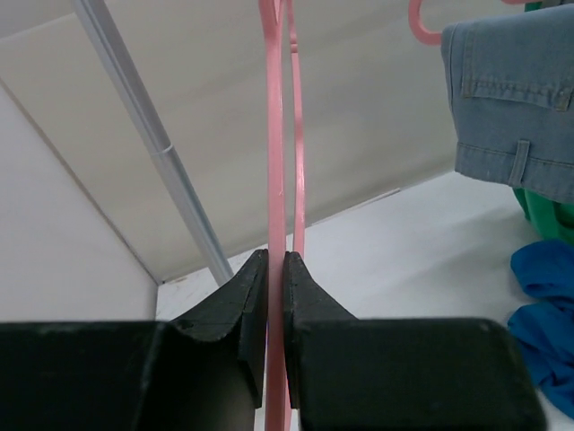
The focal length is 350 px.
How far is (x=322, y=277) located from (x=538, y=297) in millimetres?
363

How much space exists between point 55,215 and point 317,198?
0.539m

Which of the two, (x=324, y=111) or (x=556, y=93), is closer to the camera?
(x=556, y=93)

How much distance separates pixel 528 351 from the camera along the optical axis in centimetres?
47.7

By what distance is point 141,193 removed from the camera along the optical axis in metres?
0.740

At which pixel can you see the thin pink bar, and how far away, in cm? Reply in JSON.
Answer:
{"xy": [276, 136], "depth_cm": 17.6}

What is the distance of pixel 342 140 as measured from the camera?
78.4 cm

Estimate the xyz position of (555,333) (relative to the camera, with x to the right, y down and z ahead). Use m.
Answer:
(0.346, 0.147, 0.452)

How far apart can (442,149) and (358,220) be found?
0.285 m

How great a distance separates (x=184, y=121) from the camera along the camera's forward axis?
67.5cm

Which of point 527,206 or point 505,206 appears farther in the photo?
point 505,206

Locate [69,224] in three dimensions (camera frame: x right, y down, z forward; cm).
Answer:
(-37.8, 0.7, 59.7)

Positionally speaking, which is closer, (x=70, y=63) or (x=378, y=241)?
(x=70, y=63)

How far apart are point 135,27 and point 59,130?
0.767 feet

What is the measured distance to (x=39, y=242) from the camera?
0.505 m

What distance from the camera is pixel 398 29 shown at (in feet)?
2.209

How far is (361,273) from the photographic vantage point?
2.270 feet

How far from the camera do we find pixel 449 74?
44.7cm
